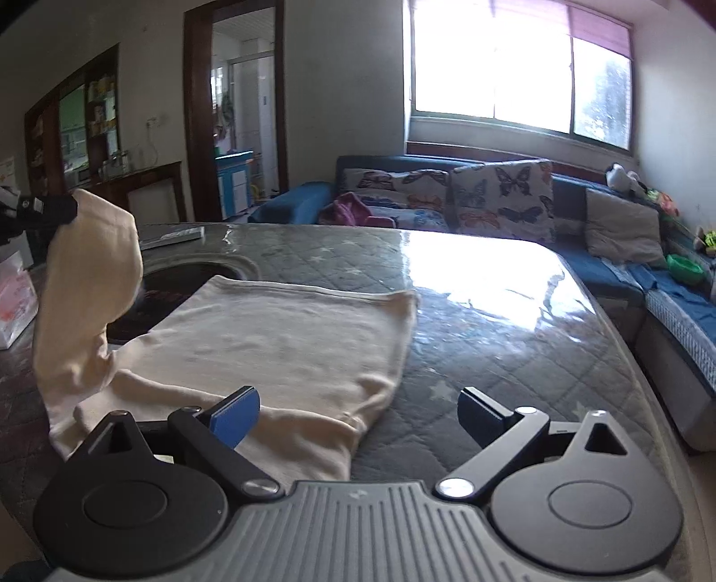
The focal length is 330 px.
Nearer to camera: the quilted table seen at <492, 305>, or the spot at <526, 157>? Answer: The quilted table seen at <492, 305> is closer to the camera.
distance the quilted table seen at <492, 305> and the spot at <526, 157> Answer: I'd say 2.19 m.
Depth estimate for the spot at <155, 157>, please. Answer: Roughly 2.15 m from the viewpoint.
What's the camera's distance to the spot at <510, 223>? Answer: I'd estimate 1.64 m.
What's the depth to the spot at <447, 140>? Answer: It's roughly 2.25 m from the lens.
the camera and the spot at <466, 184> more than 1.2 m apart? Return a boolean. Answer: true
